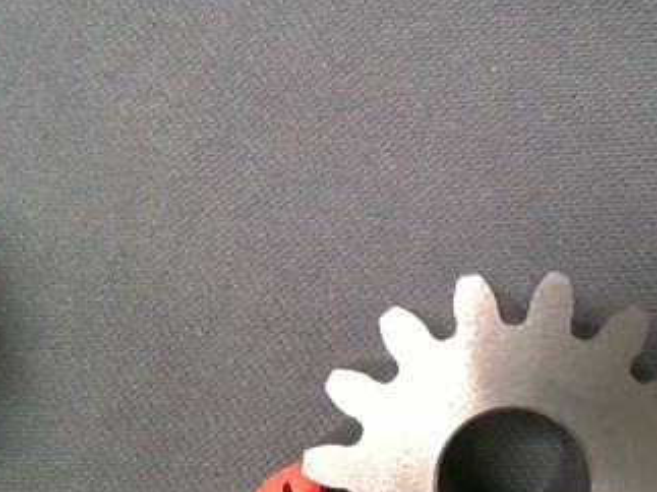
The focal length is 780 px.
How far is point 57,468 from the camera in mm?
113

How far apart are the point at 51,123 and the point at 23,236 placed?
0.016 metres

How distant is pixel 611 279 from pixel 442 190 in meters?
0.026

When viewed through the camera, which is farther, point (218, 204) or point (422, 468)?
point (218, 204)

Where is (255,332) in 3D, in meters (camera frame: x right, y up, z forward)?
(-0.010, -0.012, 0.108)

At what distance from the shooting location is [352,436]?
87 millimetres

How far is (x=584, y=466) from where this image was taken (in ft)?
0.241

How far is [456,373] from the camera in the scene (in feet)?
0.247

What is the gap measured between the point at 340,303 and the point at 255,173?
0.84 inches

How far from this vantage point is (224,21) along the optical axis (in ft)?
0.369

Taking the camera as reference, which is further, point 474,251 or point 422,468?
point 474,251

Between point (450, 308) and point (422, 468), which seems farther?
point (450, 308)

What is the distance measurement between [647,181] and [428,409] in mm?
48

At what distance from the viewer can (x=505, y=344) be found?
0.075 m

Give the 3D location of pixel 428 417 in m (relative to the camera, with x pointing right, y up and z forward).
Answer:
(0.010, -0.017, 0.075)

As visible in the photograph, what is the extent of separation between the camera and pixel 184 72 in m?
0.113

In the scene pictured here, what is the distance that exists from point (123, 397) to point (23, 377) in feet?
0.048

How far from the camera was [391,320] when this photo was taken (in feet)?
0.255

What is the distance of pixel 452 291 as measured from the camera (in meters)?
0.103

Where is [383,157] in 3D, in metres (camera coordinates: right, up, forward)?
(0.008, 0.012, 0.107)

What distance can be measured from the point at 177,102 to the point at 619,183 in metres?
0.062
